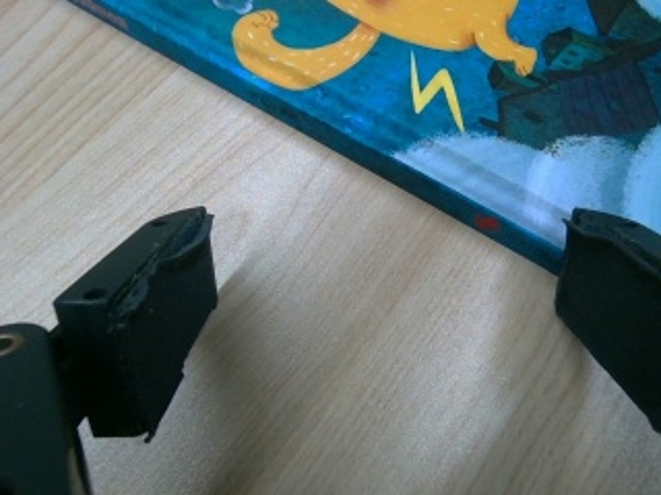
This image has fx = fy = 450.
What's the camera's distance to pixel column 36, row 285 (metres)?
0.107 metres
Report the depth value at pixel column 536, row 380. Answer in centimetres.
9.3 centimetres
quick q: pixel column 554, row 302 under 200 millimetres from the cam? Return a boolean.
true
